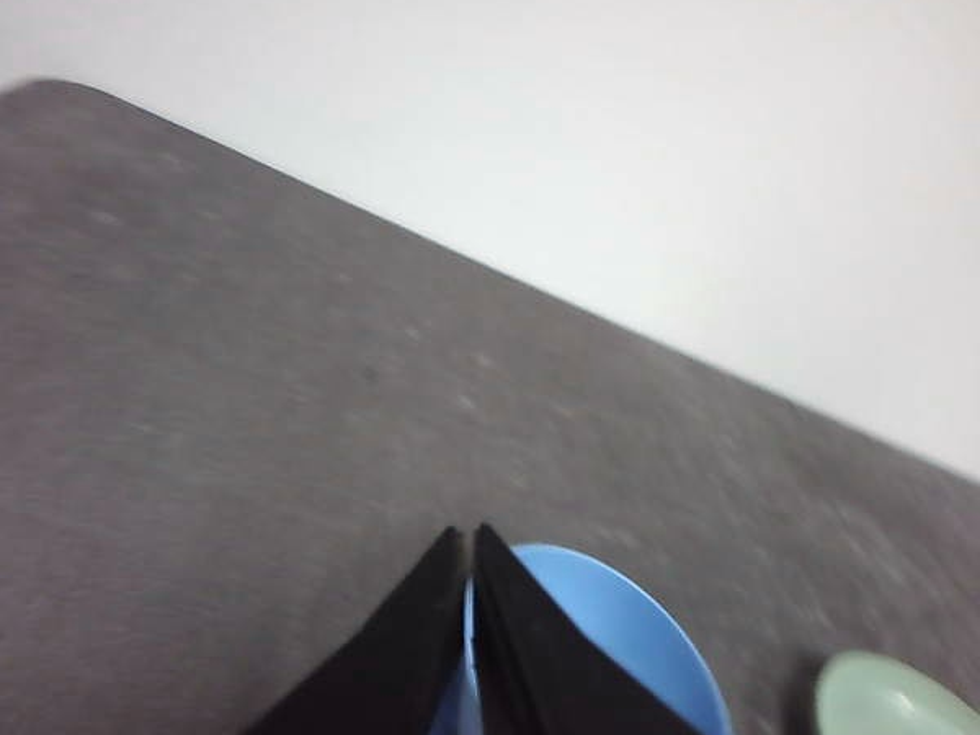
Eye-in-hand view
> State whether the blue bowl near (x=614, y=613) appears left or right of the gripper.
right
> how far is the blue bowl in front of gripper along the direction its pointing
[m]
approx. 0.208 meters
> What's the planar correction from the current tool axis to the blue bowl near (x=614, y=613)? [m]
right: 0.073 meters / down: 0.179 meters
